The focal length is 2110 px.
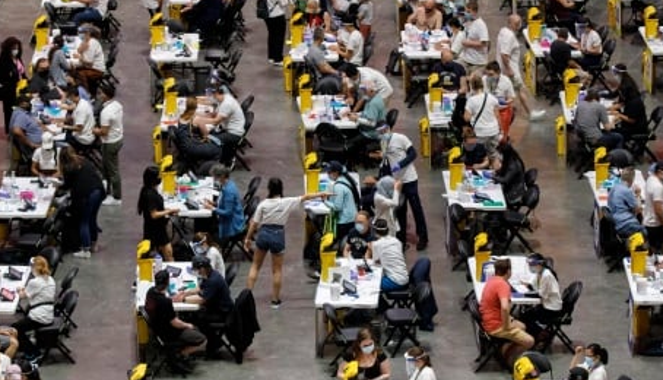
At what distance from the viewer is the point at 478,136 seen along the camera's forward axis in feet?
89.9

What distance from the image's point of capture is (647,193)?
2527 cm

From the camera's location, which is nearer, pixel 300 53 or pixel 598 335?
pixel 598 335

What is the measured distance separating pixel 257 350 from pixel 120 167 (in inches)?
218

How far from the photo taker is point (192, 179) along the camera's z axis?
85.6ft

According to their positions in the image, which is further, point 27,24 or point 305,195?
point 27,24

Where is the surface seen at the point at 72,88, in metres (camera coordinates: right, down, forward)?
(-3.41, -1.33, 27.61)

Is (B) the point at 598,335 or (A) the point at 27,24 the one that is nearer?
(B) the point at 598,335

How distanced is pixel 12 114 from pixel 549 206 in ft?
23.7

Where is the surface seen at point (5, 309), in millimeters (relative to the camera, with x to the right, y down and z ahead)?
(-3590, 1310, 23112)

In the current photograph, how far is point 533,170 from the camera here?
26389 millimetres

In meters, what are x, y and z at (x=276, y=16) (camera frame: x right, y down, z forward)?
(-0.81, -2.56, 31.19)

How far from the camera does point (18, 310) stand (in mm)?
23381

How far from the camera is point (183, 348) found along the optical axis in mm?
23200

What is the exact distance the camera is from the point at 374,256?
23936mm

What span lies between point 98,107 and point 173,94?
40.7 inches

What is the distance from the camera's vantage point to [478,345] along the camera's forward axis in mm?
23805

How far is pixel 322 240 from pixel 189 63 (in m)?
6.94

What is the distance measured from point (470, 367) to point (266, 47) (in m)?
10.4

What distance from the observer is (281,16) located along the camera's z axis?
3123 cm

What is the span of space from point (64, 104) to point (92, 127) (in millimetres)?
641
